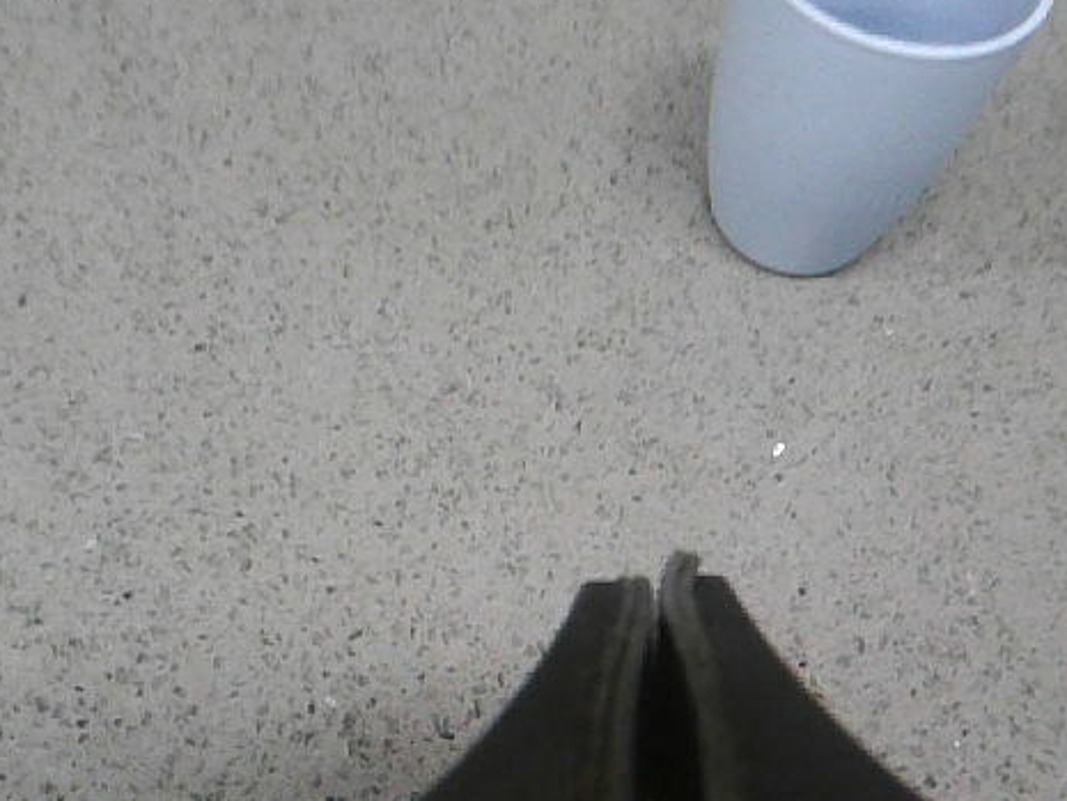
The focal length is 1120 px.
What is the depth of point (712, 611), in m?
0.11
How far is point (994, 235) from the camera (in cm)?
37.1
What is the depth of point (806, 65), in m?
0.27
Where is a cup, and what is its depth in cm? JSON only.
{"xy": [882, 8], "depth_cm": 32.9}
